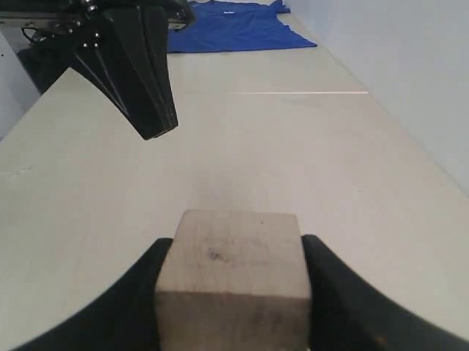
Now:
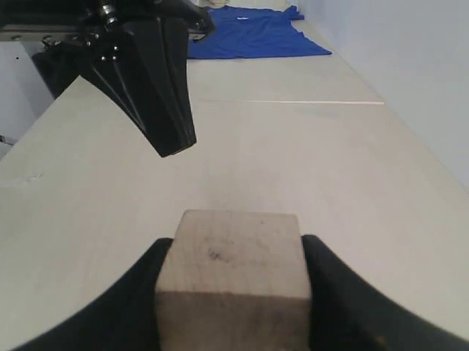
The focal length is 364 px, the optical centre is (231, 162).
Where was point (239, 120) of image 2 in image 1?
[225, 112]
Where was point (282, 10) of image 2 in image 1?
[268, 4]
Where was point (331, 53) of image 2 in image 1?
[316, 45]
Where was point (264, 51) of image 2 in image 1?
[250, 44]
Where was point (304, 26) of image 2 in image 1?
[290, 19]
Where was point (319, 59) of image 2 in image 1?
[304, 51]
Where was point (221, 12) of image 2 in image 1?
[207, 6]
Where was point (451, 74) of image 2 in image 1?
[430, 62]
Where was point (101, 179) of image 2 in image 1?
[89, 172]
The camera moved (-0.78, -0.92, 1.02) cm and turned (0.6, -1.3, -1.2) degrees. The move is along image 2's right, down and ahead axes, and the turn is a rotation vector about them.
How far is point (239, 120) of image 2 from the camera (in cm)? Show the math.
Match in image 1: (225, 112)
Lens distortion: small
Without the rotation = (225, 112) rotated by (-0.6, 1.3, 1.2) degrees = (234, 116)
Parallax in x = 234 - 239 = -5 px, too small to triangulate
Depth ~ 68.7 cm
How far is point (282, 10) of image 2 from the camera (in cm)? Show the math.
Match in image 1: (268, 4)
Lens distortion: small
Without the rotation = (268, 4) rotated by (-0.6, 1.3, 1.2) degrees = (279, 9)
Parallax in x = 279 - 282 = -3 px, too small to triangulate
Depth ~ 144.9 cm
